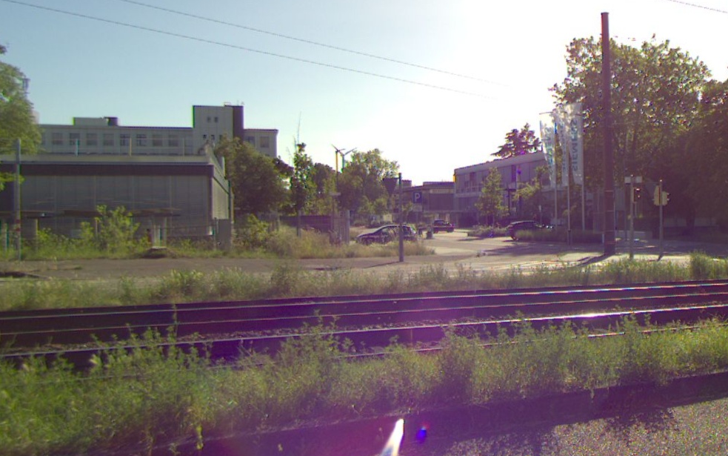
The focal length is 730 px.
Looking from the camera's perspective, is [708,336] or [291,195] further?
[291,195]

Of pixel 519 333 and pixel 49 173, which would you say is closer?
pixel 519 333

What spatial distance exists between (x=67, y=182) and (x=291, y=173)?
1835 centimetres

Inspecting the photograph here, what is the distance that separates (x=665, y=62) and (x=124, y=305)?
55518 millimetres

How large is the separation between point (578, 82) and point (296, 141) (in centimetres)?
3853

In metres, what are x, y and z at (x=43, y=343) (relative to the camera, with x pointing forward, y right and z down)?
(8.45, -3.29, 1.16)

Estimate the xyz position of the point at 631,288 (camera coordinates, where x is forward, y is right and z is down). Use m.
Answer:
(14.11, 5.39, 1.20)

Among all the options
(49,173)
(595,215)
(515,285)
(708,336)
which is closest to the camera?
(708,336)

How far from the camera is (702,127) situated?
4605 centimetres

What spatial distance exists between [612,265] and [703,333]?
9528mm

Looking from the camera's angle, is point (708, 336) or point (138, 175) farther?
point (138, 175)

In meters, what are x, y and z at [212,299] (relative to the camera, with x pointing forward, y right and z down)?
(12.11, -2.30, 1.06)

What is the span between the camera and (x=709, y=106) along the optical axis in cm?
4433

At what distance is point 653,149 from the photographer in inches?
2424

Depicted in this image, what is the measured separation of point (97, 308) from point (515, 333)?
5.71m

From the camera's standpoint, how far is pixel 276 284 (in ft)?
42.6

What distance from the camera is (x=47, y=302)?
11.4m

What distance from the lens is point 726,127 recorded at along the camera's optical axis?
43.0 metres

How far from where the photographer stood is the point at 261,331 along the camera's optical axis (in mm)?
8857

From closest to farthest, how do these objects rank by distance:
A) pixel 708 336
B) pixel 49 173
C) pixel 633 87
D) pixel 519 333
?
pixel 708 336, pixel 519 333, pixel 49 173, pixel 633 87

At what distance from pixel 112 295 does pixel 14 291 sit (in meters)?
1.32

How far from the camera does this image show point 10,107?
88.0 meters

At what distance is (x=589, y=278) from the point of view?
14717 millimetres
